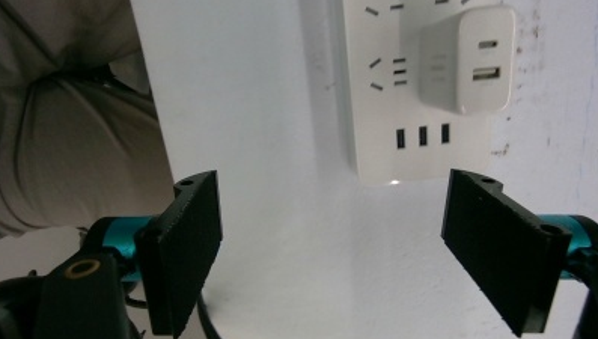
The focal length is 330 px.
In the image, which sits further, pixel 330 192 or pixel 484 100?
pixel 330 192

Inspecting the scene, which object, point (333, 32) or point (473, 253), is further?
point (333, 32)

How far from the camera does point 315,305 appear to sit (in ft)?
0.893

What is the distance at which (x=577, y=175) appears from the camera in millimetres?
240

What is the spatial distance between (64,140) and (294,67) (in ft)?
0.983

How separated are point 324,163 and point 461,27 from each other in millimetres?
125

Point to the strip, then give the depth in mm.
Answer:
(389, 134), 205 mm

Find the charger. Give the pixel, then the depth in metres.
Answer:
(467, 59), 0.146 metres

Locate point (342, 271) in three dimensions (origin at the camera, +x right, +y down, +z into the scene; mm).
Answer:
(35, 83, 264)

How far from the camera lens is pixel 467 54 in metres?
0.145

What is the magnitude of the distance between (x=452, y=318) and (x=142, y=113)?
0.386m

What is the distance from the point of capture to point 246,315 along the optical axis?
0.906 ft

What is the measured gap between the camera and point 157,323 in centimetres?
6.9

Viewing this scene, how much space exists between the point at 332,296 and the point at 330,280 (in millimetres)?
14

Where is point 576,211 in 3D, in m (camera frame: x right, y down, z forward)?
(0.211, 0.032, 0.248)

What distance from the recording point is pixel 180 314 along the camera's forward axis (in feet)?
0.237

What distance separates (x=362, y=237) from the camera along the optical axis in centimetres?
25.6

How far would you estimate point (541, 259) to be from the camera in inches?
2.65

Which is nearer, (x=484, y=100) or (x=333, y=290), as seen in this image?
(x=484, y=100)
